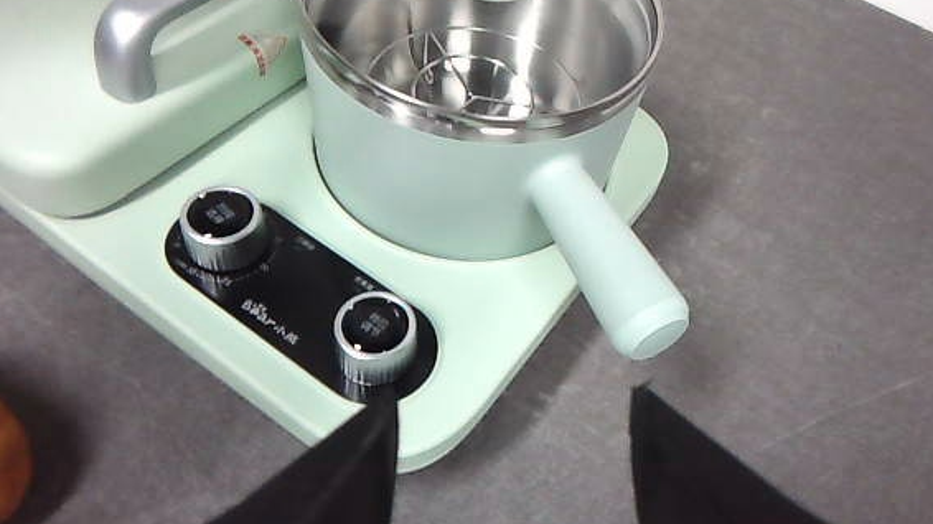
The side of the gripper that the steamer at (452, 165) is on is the left.
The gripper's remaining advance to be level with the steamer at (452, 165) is 18 centimeters.
